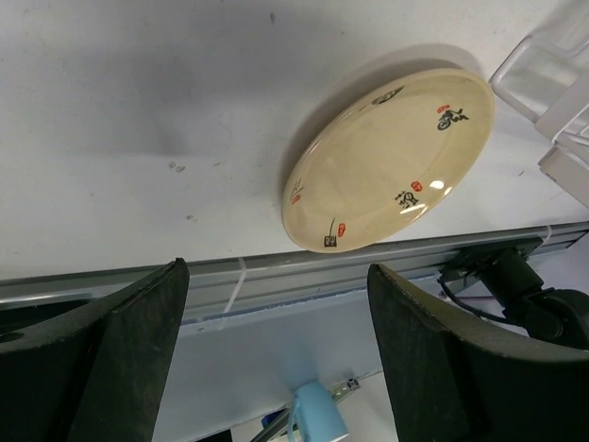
Operator: Measure the spot at pixel (95, 11) to the spot at pixel (254, 271), straight line.
Options: 63.9 centimeters | 21.0 centimeters | 30.4 centimeters | 44.1 centimeters
Robot: 21.0 centimeters
Operator: Can you estimate how far the spot at pixel (461, 125) is from the spot at pixel (378, 221)?
Options: 9.4 centimeters | 6.2 centimeters | 14.3 centimeters
Robot: 9.4 centimeters
Operator: The spot at pixel (370, 159) and the spot at pixel (95, 11): which of them is farther from the lens?
Options: the spot at pixel (370, 159) | the spot at pixel (95, 11)
Robot: the spot at pixel (370, 159)
Operator: Is the spot at pixel (461, 125) set back farther from the camera than the spot at pixel (254, 271)?
Options: Yes | No
Robot: No
